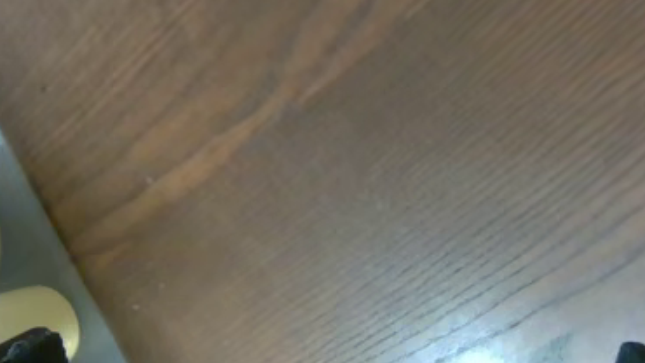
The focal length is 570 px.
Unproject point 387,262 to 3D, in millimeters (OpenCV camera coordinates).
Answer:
(37, 45, 316)

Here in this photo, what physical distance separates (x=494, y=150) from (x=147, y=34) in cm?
21.0

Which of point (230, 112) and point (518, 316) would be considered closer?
point (518, 316)

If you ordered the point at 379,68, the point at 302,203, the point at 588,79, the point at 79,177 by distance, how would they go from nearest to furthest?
the point at 588,79
the point at 379,68
the point at 302,203
the point at 79,177

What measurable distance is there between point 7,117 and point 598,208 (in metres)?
0.363

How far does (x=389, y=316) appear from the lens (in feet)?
1.053

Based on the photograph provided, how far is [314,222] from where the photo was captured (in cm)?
32.5

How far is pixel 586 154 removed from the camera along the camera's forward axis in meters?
0.277

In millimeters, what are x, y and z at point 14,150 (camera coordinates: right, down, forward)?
(-204, -20, 377)

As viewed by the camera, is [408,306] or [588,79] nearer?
[588,79]

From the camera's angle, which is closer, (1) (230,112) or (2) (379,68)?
(2) (379,68)

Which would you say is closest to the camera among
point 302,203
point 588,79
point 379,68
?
point 588,79

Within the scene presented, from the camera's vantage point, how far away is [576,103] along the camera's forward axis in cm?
27.5

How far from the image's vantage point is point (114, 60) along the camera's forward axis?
34.4 cm

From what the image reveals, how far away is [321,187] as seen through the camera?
1.048ft

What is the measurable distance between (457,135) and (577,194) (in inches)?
2.62

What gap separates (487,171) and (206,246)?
6.75 inches

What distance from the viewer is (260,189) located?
330 millimetres

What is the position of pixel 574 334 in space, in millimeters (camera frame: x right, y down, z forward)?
(132, 80, 293)

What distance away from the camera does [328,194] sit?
319 millimetres

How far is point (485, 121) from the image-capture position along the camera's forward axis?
288 mm

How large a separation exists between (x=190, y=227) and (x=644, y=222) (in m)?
0.250

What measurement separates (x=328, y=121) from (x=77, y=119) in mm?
165
